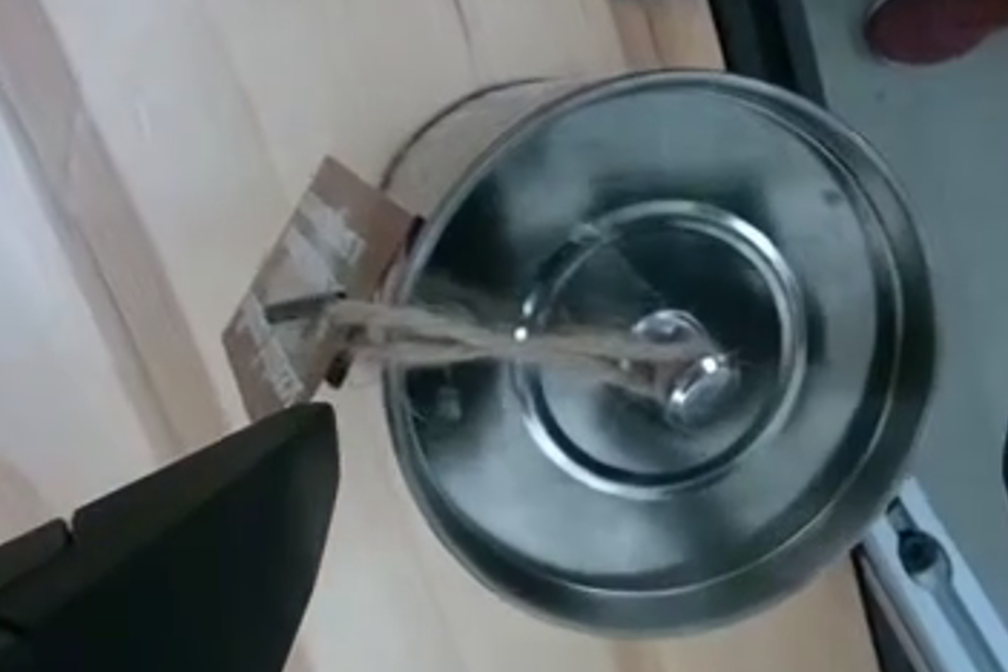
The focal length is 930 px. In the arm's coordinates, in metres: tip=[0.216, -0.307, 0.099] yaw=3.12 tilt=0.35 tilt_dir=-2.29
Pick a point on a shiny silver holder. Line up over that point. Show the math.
Shiny silver holder: at (661, 351)
Going straight down, the gripper lands at: (649, 426)
Error right in the image ≈ 0.002 m
Error up in the image ≈ 0.010 m
Image right, in the arm's axes = (cos(yaw), sin(yaw)) = (cos(3.12), sin(3.12)) = (-1.000, 0.022)
Image up, in the arm's axes = (-sin(yaw), cos(yaw)) = (-0.022, -1.000)
Move = error right × image right + error up × image up = 0.002 × (-1.000, 0.022) + 0.010 × (-0.022, -1.000) = (-0.002, -0.010) m
Target = tip + move = (0.216, -0.307) + (-0.002, -0.010) = (0.214, -0.317) m
Distance to move = √((-0.002)² + (-0.010)²) = 0.010 m
Lined up before moving (within 0.02 m)? 0.010 < 0.02, so yes
